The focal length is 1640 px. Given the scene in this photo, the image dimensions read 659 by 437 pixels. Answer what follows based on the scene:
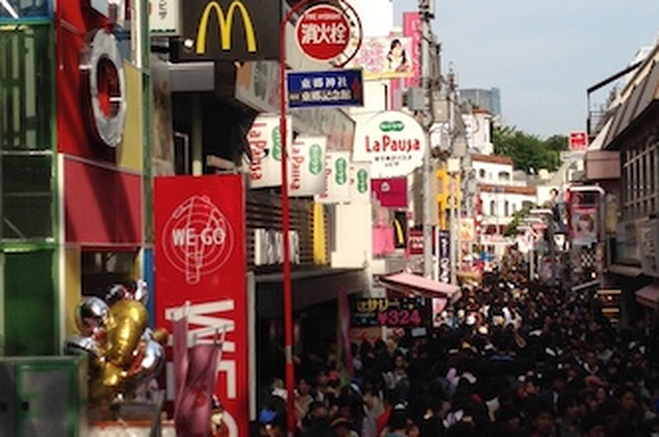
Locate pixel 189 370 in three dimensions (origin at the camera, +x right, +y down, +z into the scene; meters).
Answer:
(-1.13, 1.23, 13.34)

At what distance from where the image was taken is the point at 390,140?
3506 centimetres

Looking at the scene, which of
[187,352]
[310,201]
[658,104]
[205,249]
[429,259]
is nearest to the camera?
[187,352]

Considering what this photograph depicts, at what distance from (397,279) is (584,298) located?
80.6 feet

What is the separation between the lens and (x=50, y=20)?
14.5 meters

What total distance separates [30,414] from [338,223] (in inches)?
909

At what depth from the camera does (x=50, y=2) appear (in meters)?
14.6

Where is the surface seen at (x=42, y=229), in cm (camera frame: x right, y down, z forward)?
(-249, 10, 1448)

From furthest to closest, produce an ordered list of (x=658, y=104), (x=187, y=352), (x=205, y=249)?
(x=658, y=104) → (x=205, y=249) → (x=187, y=352)

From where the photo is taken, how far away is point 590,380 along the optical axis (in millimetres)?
20523

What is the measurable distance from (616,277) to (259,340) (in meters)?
26.7

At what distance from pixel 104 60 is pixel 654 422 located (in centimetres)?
692

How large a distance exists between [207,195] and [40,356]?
382cm

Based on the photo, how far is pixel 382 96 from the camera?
54.4m

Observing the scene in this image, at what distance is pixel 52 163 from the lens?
14.5 meters

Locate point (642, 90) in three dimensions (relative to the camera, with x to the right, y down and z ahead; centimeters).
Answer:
(812, -334, 4234)

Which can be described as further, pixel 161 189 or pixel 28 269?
pixel 161 189

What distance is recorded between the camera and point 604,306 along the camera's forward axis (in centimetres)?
4957

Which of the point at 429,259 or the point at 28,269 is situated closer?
the point at 28,269

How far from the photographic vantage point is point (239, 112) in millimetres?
26052

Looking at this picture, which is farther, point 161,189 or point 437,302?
point 437,302

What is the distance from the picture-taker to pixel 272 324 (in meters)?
29.4

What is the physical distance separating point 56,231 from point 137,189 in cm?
321
